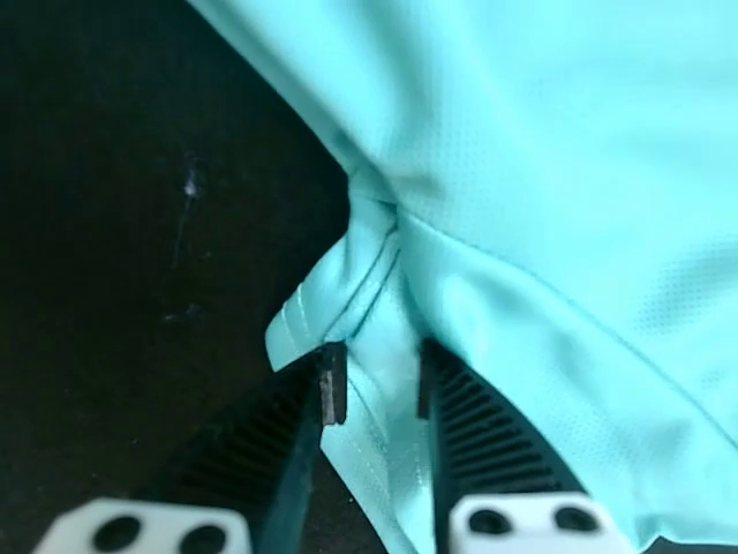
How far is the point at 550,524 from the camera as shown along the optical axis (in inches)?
2.90

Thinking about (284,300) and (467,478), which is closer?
(467,478)

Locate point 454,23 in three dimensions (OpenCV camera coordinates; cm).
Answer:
(1.9, -5.0, 10.8)

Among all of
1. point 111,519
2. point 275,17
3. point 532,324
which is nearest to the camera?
point 111,519

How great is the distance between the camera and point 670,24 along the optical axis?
0.368 feet

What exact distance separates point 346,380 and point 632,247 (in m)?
0.078

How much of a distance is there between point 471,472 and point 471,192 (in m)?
0.061

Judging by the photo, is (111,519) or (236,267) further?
(236,267)

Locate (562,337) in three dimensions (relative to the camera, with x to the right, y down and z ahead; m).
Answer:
(0.051, 0.018, 0.136)

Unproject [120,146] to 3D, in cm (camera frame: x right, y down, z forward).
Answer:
(-5.9, -3.0, 12.7)

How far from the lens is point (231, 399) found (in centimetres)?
15.3

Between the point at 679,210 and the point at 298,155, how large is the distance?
93 millimetres

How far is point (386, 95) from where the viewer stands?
11.4 cm

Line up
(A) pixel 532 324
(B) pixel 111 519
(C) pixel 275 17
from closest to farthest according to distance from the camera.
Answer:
(B) pixel 111 519
(C) pixel 275 17
(A) pixel 532 324

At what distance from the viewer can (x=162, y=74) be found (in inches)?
4.79

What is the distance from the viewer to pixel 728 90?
4.60 inches

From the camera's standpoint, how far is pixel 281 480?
0.283 feet

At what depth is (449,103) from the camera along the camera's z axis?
0.369 ft

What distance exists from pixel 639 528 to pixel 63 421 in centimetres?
17.1

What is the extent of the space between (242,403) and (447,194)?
6.4 cm

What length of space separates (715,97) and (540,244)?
0.049 meters

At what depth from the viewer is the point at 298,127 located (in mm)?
126

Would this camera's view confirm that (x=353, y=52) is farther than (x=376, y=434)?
No
